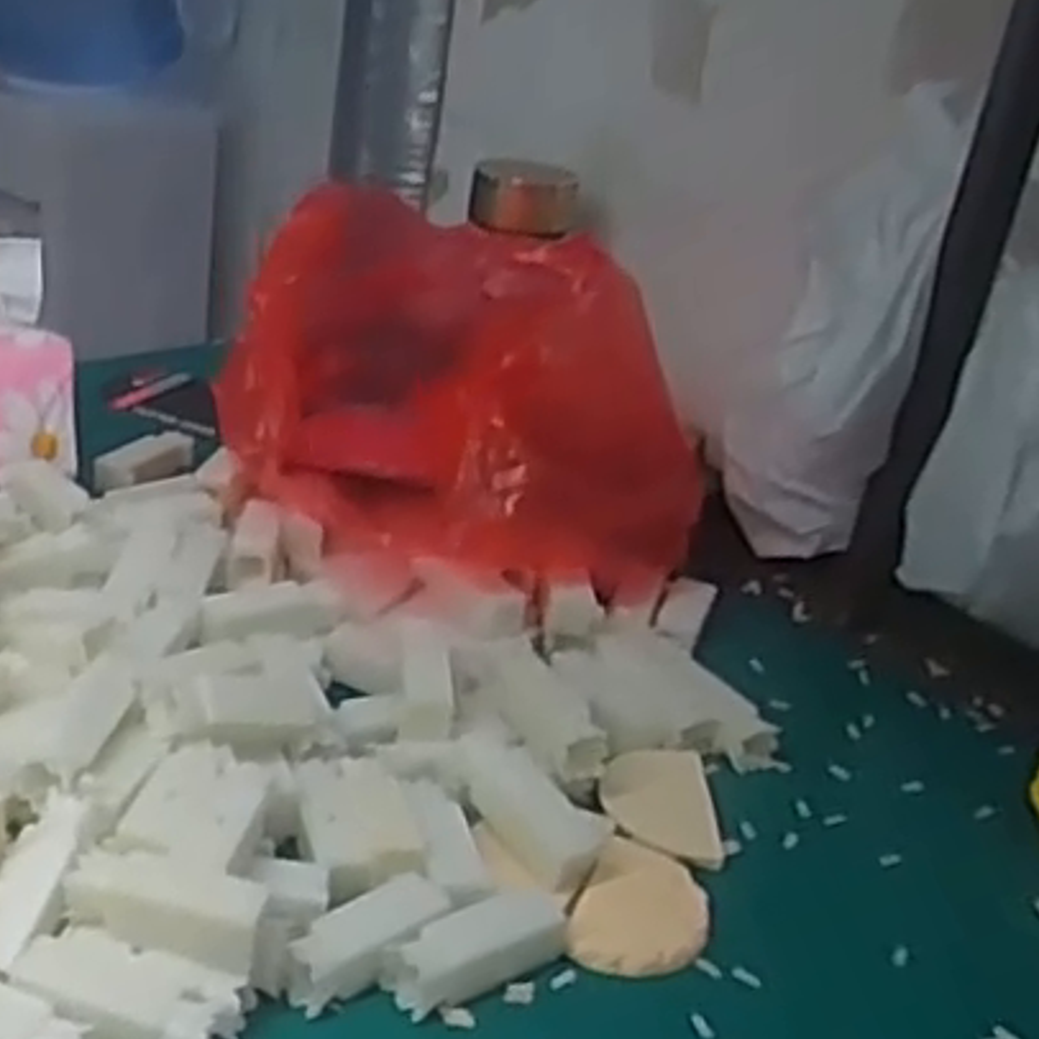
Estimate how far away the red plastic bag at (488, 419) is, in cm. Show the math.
Opposite edges: (218, 428), (687, 431)
Actual size ≈ 22.6 cm
Apparent size = sqrt((687 - 218)^2 + (431 - 428)^2) = 469 px
Focal length ≈ 1470 px
Distance from the camera = focal length * actual size / apparent size = 1470 * 22.6 / 469 = 70.8 cm
